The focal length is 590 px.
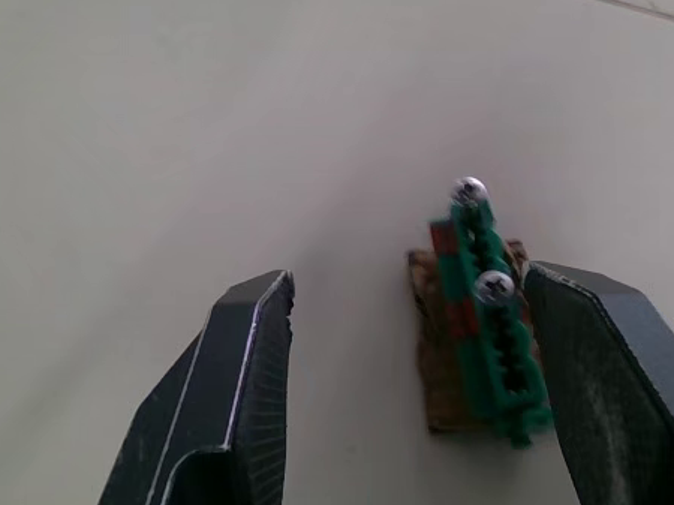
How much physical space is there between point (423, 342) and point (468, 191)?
3.2 cm

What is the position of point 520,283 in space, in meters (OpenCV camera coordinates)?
(0.037, 0.006, 0.119)

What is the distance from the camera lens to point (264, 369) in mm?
74

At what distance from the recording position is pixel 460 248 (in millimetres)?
118

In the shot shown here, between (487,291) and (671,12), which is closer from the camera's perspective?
(487,291)

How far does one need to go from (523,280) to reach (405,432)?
0.039m

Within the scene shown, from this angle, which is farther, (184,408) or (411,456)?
(411,456)

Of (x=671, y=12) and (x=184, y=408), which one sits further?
(x=671, y=12)

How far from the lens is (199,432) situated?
0.203ft

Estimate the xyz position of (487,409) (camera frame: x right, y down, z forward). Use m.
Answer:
(0.026, 0.028, 0.102)

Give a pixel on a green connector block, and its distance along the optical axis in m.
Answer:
[492,322], 0.109 m

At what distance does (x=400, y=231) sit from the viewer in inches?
5.24

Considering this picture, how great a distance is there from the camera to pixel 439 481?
100 mm

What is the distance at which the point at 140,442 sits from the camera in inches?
2.44

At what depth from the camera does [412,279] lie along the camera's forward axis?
126mm

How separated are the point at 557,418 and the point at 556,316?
0.016 metres

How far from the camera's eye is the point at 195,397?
6.6 centimetres

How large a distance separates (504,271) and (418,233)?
0.97 inches
